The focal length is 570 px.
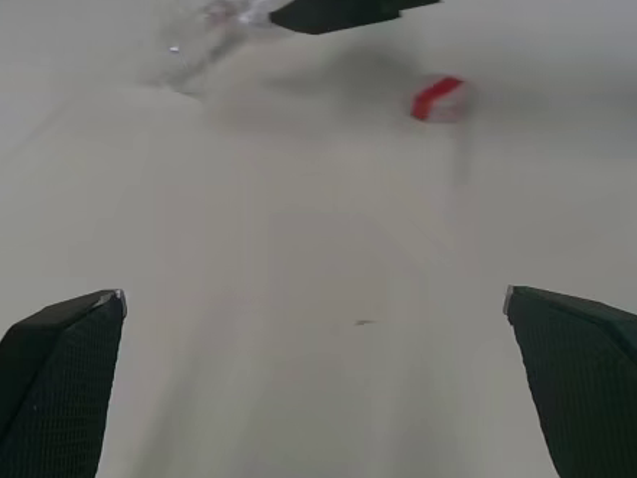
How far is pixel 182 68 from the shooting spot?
16.23 inches

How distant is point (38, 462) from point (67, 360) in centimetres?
1.4

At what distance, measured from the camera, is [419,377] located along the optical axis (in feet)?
0.707

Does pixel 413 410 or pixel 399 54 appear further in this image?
pixel 399 54

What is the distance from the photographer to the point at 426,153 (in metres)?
0.329

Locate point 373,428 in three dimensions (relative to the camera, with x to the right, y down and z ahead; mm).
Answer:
(19, 66, 199)

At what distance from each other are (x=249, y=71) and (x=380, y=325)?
24.1 centimetres

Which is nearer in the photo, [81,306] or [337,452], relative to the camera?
[81,306]

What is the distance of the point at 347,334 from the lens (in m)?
0.231

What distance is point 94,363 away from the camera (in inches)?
3.34

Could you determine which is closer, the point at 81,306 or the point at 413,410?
the point at 81,306

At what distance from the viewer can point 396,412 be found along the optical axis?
204 millimetres

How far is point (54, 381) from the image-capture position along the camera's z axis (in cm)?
6.9

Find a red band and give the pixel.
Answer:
(436, 93)

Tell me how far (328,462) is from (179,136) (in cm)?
22.7

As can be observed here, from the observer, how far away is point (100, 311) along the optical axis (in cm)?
8.9

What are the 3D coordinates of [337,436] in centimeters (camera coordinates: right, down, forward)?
(0.6, 6.9, 19.7)
